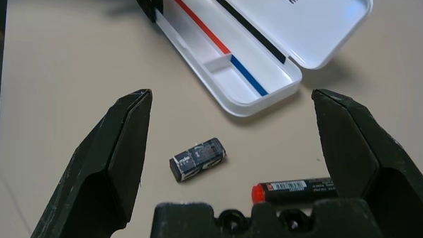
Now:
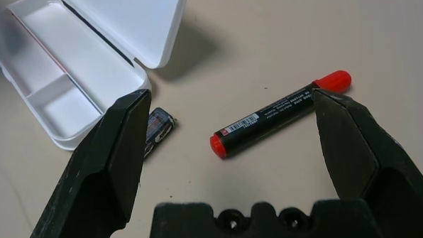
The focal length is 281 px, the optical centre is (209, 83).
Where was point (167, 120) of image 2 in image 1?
[221, 153]
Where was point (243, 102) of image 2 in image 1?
[293, 165]
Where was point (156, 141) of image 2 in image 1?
[203, 167]
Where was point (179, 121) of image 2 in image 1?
[229, 158]
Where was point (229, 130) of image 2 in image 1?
[275, 187]
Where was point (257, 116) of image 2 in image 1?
[304, 185]
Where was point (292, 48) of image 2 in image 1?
hidden
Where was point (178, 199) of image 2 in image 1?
hidden
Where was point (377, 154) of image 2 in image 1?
on the gripper
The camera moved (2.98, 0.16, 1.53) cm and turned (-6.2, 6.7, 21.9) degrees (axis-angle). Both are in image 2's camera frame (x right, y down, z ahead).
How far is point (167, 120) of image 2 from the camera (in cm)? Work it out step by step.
In image 1: (221, 153)
Lens distortion: small
Without the rotation = (221, 153) rotated by (6.2, -6.7, -21.9) degrees = (208, 119)
Shift in x = 208 - 167 = 41 px
Pixels from centre = 208 - 209 = -1 px
Depth = (focal length * move right - pixels from centre * move ahead) / shift = (281 * 2.98 - (-1) * 1.53) / 41 = (837.38 - (-1.53)) / 41 = 838.91 / 41 = 20.5 cm
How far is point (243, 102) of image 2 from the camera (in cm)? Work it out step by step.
In image 1: (293, 165)
Lens distortion: small
Without the rotation = (293, 165) rotated by (6.2, -6.7, -21.9) degrees = (275, 103)
Shift in x = 275 - 243 = 32 px
Pixels from centre = 275 - 209 = 66 px
Depth = (focal length * move right - pixels from centre * move ahead) / shift = (281 * 2.98 - 66 * 1.53) / 32 = (837.38 - 100.98) / 32 = 736.4 / 32 = 23.0 cm
